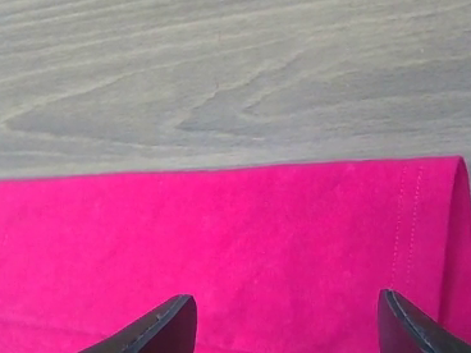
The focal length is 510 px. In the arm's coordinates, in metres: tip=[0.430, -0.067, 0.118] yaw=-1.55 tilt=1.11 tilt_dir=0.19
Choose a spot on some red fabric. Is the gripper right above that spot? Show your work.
Red fabric: pixel (14, 273)
Where the gripper would land: (354, 317)
Gap right in the picture ≈ -0.205 m
Gap up in the picture ≈ 0.032 m
Picture right, in the arm's axes = (cos(yaw), sin(yaw)) = (cos(-1.55), sin(-1.55)) = (0.021, -1.000)
Picture up, in the arm's axes = (-sin(yaw), cos(yaw)) = (1.000, 0.021)
Move = gap right × picture right + gap up × picture up = -0.205 × (0.021, -1.000) + 0.032 × (1.000, 0.021) = (0.028, 0.206) m
New position = tip + move = (0.430, -0.067) + (0.028, 0.206) = (0.458, 0.139) m
Length of the move = √(0.028² + 0.206²) = 0.208 m
Lined up (within 0.02 m)? 0.208 ≥ 0.02, so no
